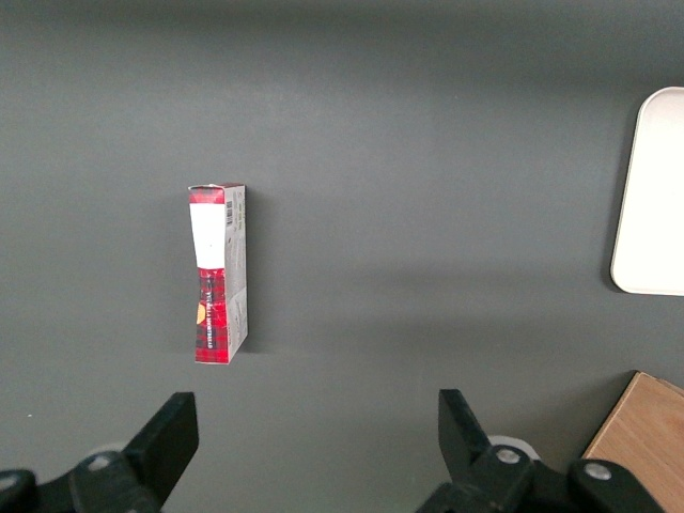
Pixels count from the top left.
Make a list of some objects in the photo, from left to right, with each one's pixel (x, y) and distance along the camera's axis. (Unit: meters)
- red and white box: [217, 212]; 0.438 m
- brown wooden block: [643, 434]; 0.540 m
- white tray: [649, 252]; 0.548 m

